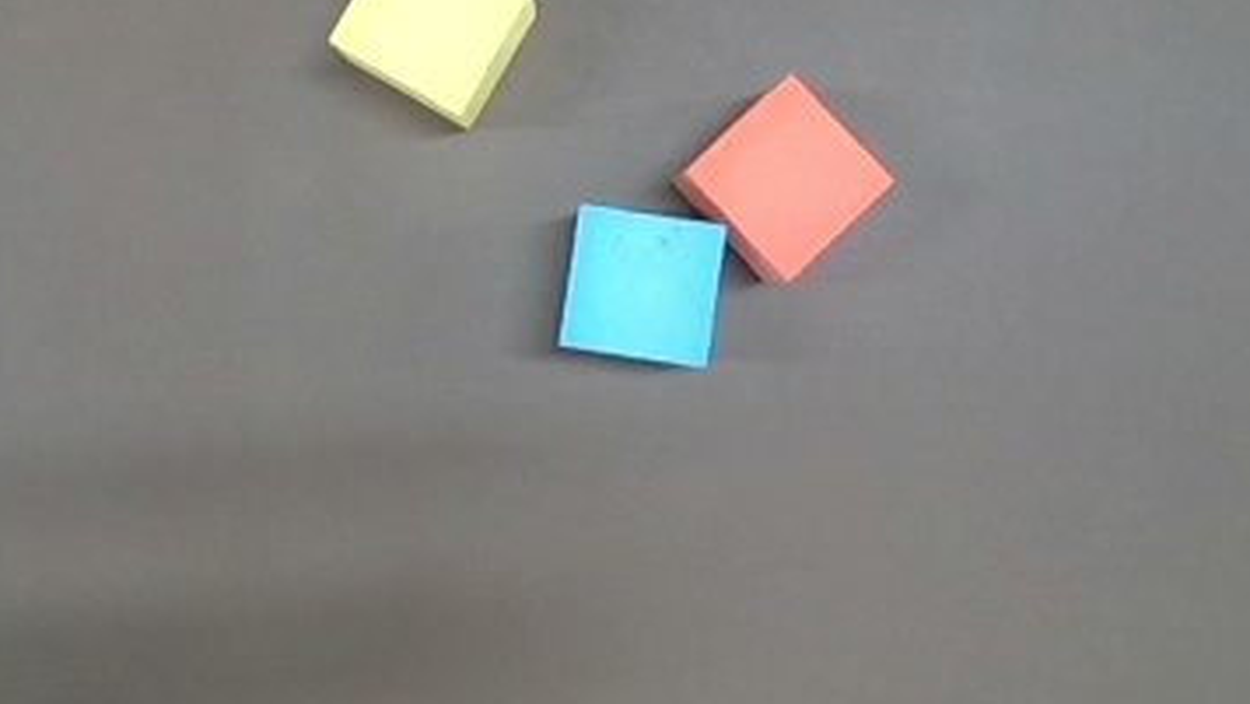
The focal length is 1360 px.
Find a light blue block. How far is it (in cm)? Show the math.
Location: (642, 267)
Edges: (572, 275), (717, 297)
Size in pixels = √((717 − 572)² + (297 − 275)²) = 147 px
Real size ≈ 6.0 cm
Distance = focal length × real size / size in pixels = 1360 × 6.0 / 147 = 55.5 cm
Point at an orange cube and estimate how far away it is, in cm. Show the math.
Location: (789, 176)
Edges: (730, 233), (841, 127)
Size in pixels = √((841 − 730)² + (233 − 127)²) = 153 px
Real size ≈ 6.2 cm
Distance = focal length × real size / size in pixels = 1360 × 6.2 / 153 = 55.1 cm
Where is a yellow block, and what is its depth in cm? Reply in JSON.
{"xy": [432, 22], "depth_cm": 54.6}
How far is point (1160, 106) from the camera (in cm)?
60.0
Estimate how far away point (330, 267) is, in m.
0.61
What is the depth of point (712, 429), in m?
0.61
